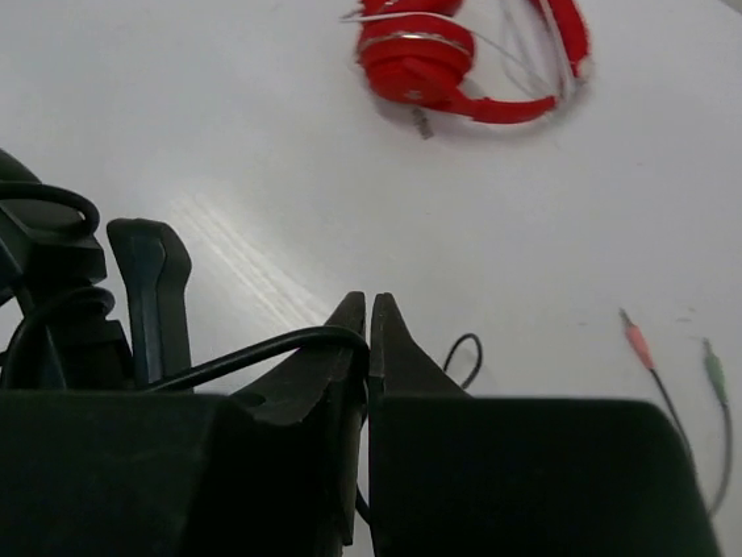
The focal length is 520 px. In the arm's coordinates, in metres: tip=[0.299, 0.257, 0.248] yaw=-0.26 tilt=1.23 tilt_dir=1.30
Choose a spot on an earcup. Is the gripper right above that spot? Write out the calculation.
Earcup: pixel (436, 42)
Where the gripper would land: (373, 379)
Error right in the picture ≈ 0.042 m
Error up in the picture ≈ 0.228 m
Picture right, in the arm's axes = (cos(yaw), sin(yaw)) = (cos(-0.26), sin(-0.26)) = (0.966, -0.257)
Picture up, in the arm's axes = (-sin(yaw), cos(yaw)) = (0.257, 0.966)
Move = error right × picture right + error up × picture up = 0.042 × (0.966, -0.257) + 0.228 × (0.257, 0.966) = (0.099, 0.209) m
New position = tip + move = (0.299, 0.257) + (0.099, 0.209) = (0.398, 0.466) m
Distance to move = √(0.099² + 0.209²) = 0.231 m
Lined up (within 0.02 m)? 0.231 ≥ 0.02, so no
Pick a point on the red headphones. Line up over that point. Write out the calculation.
Red headphones: pixel (415, 57)
Where the gripper would land: (373, 379)
Error right in the picture ≈ 0.026 m
Error up in the picture ≈ 0.220 m
Picture right, in the arm's axes = (cos(yaw), sin(yaw)) = (cos(-0.26), sin(-0.26)) = (0.966, -0.257)
Picture up, in the arm's axes = (-sin(yaw), cos(yaw)) = (0.257, 0.966)
Move = error right × picture right + error up × picture up = 0.026 × (0.966, -0.257) + 0.220 × (0.257, 0.966) = (0.082, 0.206) m
New position = tip + move = (0.299, 0.257) + (0.082, 0.206) = (0.381, 0.463) m
Distance to move = √(0.082² + 0.206²) = 0.222 m
Lined up already (within 0.02 m)? 0.222 ≥ 0.02, so no
